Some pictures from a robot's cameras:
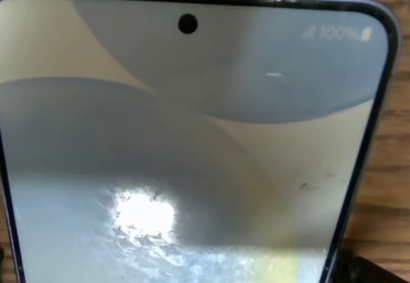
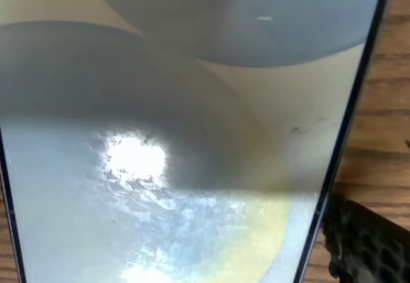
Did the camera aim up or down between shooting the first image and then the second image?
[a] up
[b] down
[b] down

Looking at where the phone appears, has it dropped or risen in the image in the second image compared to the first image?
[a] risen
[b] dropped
[a] risen

